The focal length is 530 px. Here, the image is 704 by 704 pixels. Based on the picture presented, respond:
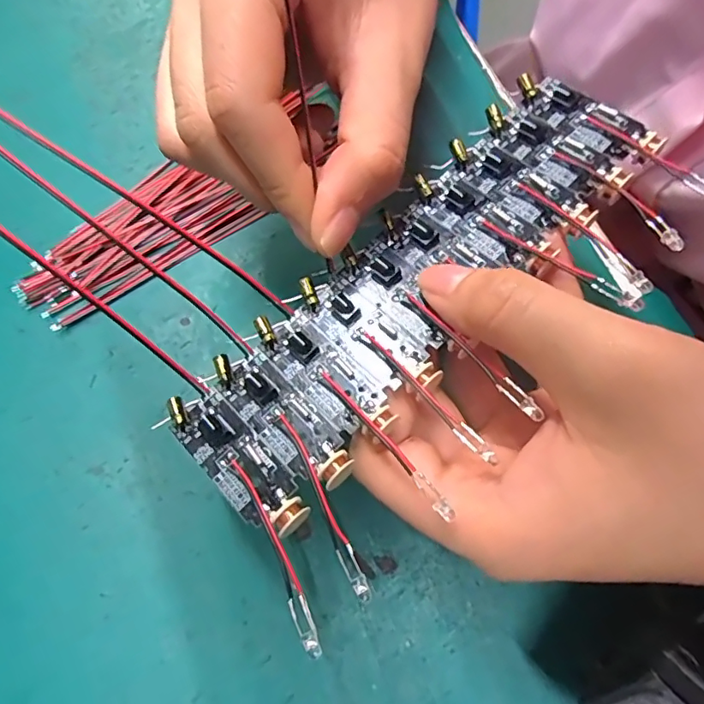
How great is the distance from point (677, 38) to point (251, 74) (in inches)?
6.19

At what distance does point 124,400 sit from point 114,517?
4.0 cm

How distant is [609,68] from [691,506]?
0.598ft

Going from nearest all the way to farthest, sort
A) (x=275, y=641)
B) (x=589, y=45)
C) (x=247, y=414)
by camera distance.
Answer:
(x=247, y=414)
(x=275, y=641)
(x=589, y=45)

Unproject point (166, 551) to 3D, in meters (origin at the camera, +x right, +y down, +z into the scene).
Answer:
(-0.060, 0.064, 0.170)

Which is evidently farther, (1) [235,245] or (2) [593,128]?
(1) [235,245]

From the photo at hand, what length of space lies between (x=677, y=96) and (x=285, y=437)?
0.18m

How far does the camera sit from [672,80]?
0.19 meters

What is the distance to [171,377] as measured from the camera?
19.1cm

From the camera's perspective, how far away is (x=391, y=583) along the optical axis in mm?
166

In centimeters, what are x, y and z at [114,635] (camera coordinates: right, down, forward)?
(-7.3, 8.6, 16.0)

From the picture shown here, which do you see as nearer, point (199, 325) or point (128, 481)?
point (128, 481)

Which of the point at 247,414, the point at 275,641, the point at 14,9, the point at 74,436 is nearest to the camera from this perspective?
the point at 247,414

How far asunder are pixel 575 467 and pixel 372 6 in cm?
12.2

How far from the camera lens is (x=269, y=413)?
137 mm

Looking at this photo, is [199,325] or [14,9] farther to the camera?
[14,9]

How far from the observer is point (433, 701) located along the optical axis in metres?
0.15

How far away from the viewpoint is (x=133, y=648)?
6.24 inches

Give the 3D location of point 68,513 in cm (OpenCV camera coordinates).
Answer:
(-9.3, 5.3, 17.3)

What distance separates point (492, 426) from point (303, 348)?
5.7cm

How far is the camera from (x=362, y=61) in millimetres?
135

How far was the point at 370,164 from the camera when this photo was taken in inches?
5.23

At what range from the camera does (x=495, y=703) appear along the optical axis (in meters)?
0.15
